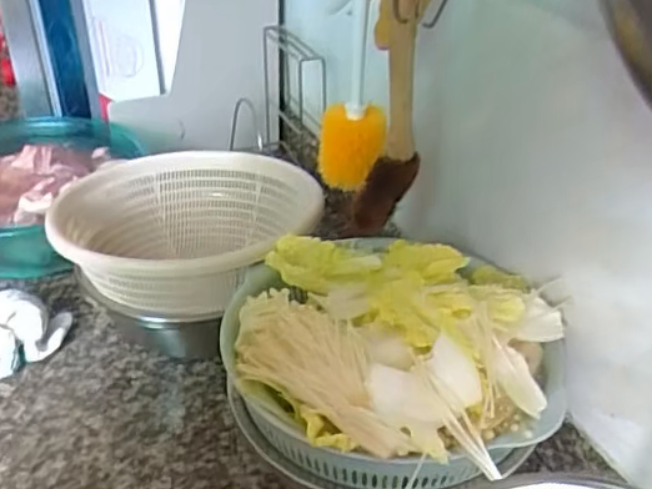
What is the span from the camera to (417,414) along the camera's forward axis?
46.9 centimetres

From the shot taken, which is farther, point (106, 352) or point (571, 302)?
point (106, 352)

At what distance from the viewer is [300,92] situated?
0.969m

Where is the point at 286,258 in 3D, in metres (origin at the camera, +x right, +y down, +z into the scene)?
(-0.035, 0.013, 0.635)

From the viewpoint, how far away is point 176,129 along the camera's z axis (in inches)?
41.45

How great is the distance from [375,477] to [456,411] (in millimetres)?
71

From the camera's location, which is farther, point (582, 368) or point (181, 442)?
point (181, 442)

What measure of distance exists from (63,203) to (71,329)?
13.5 cm

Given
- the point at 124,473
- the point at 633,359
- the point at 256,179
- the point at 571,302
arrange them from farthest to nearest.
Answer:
1. the point at 256,179
2. the point at 124,473
3. the point at 571,302
4. the point at 633,359

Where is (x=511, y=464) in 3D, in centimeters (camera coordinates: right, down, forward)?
(13.5, 16.0, 51.2)

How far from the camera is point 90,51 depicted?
0.960m

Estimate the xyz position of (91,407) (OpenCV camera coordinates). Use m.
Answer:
(-0.221, 0.154, 0.676)

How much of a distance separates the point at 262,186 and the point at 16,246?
0.275 m

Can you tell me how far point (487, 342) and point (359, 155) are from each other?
234mm

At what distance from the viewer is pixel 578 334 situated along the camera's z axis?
55.5 centimetres

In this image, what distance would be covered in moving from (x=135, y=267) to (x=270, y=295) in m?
0.137

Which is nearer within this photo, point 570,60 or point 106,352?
point 570,60

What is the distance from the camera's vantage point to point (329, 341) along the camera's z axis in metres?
0.500

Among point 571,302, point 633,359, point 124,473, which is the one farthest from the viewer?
point 124,473

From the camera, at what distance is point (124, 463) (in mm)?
626

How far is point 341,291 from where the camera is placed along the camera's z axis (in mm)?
579

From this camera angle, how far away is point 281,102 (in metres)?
1.023

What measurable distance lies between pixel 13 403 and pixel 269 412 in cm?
32.4
